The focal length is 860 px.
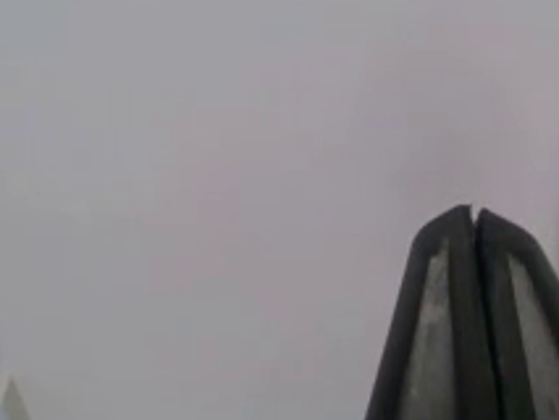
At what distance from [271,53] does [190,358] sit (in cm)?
32.4

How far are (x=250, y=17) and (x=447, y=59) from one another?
0.141 m

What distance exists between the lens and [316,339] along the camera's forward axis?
2.598 ft

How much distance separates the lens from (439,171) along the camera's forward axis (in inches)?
26.38

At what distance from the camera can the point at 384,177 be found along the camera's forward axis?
2.226ft

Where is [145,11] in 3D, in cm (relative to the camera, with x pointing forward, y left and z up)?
(61.6, 8.8, 13.4)

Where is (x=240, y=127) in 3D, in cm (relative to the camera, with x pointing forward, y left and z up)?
(66.3, 2.7, 6.1)

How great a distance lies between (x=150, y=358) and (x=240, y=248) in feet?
0.542

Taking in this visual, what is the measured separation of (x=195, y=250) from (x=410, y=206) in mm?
186

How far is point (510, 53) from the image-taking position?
0.607 m

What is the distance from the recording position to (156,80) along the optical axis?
646 mm

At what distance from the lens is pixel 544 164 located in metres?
0.657

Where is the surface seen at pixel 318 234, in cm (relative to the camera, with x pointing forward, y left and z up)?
(71.9, -3.4, -2.1)

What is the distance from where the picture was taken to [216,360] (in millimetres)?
818

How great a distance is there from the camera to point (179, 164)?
68.7cm

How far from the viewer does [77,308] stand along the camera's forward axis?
78.9 cm

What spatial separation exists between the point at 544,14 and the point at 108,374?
51.8cm
